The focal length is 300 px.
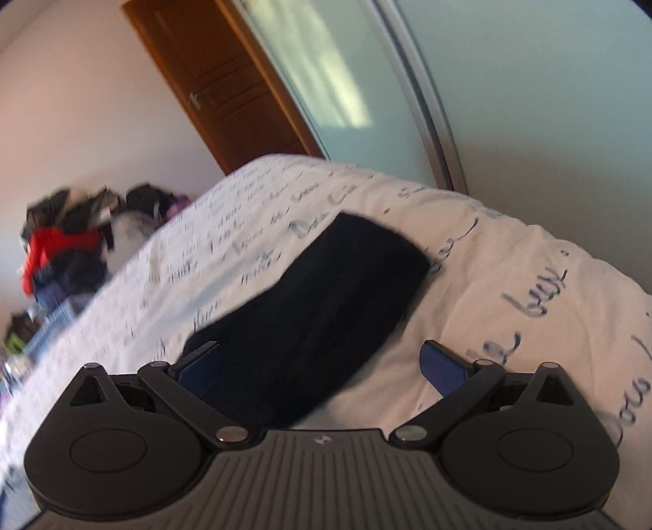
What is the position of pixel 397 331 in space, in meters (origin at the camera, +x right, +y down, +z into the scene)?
(0.038, 0.030, 0.152)

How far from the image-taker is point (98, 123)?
64.46 inches

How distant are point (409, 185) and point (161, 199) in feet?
6.932

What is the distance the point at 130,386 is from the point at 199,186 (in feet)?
8.009

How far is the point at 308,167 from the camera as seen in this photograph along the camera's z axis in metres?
0.377

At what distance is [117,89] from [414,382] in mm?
2605

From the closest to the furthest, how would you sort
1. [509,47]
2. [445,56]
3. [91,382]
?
1. [91,382]
2. [509,47]
3. [445,56]

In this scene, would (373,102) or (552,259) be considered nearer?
(552,259)

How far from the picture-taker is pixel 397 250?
0.159 meters

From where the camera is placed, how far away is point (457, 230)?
180mm

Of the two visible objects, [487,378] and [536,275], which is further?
[536,275]

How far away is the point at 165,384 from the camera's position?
2.90 inches

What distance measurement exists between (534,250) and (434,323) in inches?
2.70

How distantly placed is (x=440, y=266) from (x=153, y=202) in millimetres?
2172

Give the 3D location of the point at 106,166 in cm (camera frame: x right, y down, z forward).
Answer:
(-165.1, -80.9, 180.2)

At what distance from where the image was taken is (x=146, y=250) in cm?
54.4

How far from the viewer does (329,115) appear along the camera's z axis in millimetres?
1061

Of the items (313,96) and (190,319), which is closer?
(190,319)

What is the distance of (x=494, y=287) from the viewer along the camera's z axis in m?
0.136

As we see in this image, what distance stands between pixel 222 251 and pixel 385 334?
235 millimetres

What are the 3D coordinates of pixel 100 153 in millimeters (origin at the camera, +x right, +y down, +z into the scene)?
(-1690, -903, 1743)

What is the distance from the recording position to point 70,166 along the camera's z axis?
64.72 inches

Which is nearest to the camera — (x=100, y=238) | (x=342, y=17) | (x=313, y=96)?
(x=342, y=17)
